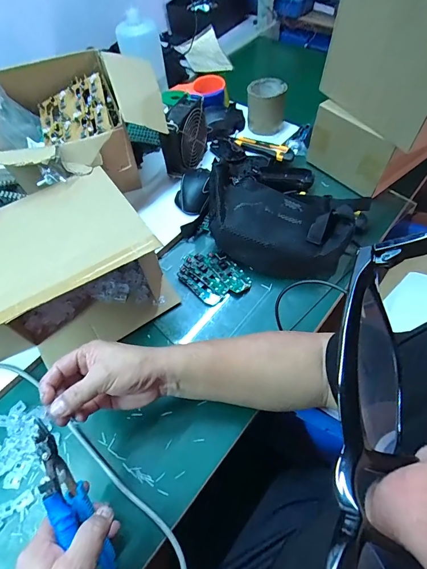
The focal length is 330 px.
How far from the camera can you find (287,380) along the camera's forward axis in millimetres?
405

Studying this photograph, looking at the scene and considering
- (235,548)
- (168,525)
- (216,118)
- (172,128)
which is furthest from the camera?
(216,118)

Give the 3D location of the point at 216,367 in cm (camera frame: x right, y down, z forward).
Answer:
(0.4, 10.1, 40.1)

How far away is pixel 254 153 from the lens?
713 millimetres

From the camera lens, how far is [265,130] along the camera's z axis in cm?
75.6

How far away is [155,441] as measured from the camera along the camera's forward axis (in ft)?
1.463

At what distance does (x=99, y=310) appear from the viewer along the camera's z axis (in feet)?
1.765

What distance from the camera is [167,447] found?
1.446 ft

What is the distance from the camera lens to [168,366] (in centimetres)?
39.0

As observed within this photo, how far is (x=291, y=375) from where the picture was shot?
1.323ft

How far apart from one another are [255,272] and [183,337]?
0.545ft

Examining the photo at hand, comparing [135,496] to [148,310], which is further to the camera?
[148,310]

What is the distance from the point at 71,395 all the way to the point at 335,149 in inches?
24.95

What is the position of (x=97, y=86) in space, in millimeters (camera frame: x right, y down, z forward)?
(-208, -356, 598)

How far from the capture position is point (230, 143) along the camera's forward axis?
0.730 meters

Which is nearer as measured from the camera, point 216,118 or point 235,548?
point 235,548

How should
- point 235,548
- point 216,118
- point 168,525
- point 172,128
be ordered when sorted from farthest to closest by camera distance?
1. point 216,118
2. point 172,128
3. point 235,548
4. point 168,525

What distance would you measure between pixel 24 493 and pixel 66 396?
0.173m

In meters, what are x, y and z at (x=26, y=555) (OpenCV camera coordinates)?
(-0.168, 0.244, 0.299)

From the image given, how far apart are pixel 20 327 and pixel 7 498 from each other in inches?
8.80

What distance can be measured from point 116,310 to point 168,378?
7.62 inches

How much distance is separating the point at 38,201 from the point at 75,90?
258 mm

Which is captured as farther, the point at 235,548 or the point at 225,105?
the point at 225,105
